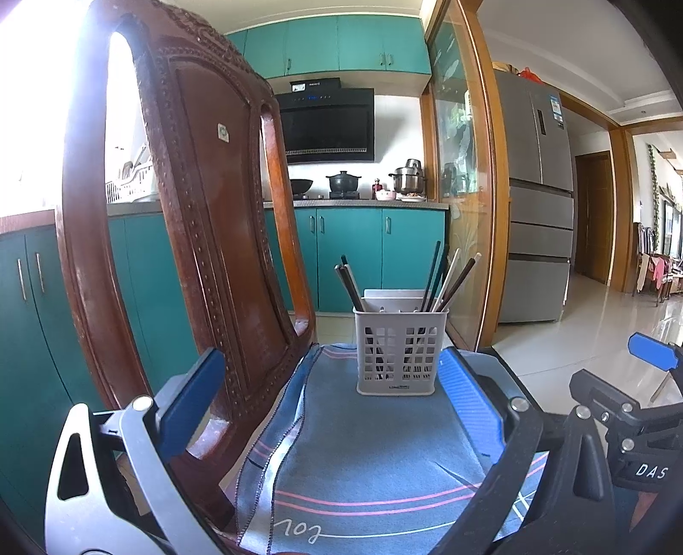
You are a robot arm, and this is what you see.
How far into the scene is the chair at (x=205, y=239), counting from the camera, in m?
Maybe 0.241m.
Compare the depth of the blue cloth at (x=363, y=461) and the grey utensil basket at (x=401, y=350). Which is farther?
Looks like the grey utensil basket.
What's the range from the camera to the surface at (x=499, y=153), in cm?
Roughly 104.5cm from the viewpoint.
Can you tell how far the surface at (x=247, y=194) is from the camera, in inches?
I'd say 13.2in.
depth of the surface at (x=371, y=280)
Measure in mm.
1723mm.
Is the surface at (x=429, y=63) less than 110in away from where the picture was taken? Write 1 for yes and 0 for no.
1
